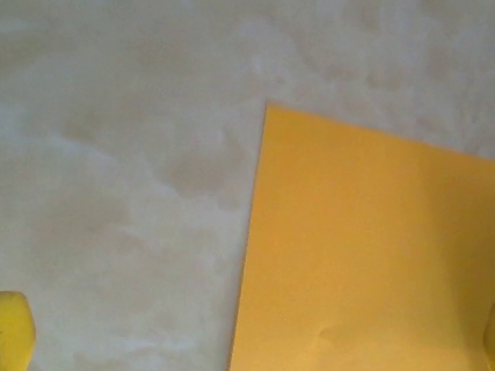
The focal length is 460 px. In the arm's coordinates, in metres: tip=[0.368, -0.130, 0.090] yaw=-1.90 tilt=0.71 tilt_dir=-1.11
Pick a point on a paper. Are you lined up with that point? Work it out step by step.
Paper: pixel (387, 240)
Where the gripper would land if it went straight down: (147, 255)
Error right in the image ≈ 0.112 m
Error up in the image ≈ -0.003 m
Image right, in the arm's axes = (cos(yaw), sin(yaw)) = (cos(-1.90), sin(-1.90)) = (-0.323, -0.946)
Image up, in the arm's axes = (-sin(yaw), cos(yaw)) = (0.946, -0.323)
Move = error right × image right + error up × image up = 0.112 × (-0.323, -0.946) + (-0.003) × (0.946, -0.323) = (-0.039, -0.105) m
Goal = tip + move = (0.368, -0.130) + (-0.039, -0.105) = (0.329, -0.235) m
Length of the move = √((-0.039)² + (-0.105)²) = 0.112 m
Lined up (within 0.02 m)? 0.112 ≥ 0.02, so no
